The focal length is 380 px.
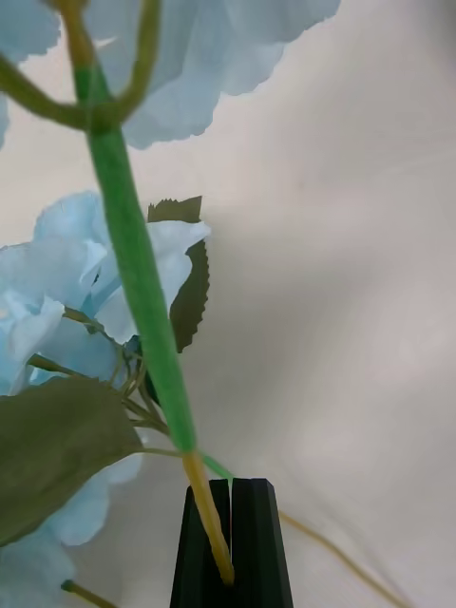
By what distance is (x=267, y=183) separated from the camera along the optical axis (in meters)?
0.199

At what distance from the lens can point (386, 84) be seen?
18.4 cm

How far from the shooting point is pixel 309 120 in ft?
0.630

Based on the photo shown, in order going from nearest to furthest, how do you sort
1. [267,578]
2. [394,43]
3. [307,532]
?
[267,578] < [394,43] < [307,532]

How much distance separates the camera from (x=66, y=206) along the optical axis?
13.8cm

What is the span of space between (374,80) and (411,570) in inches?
10.37

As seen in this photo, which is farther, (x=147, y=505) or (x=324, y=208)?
(x=147, y=505)

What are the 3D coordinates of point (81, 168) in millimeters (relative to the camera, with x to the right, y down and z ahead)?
(-82, -79, 214)

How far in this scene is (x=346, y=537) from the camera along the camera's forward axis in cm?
21.1

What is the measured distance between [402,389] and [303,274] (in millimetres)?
81

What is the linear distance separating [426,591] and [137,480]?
6.90 inches

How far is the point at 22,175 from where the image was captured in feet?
0.724

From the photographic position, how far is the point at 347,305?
7.80 inches

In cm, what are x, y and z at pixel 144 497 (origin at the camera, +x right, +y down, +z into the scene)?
(-4.8, 11.9, 22.9)

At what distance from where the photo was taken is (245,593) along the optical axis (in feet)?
0.258

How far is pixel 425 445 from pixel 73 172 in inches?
9.77

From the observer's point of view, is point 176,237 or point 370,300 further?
point 370,300

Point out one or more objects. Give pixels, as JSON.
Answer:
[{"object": "blue flowers", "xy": [114, 284]}]
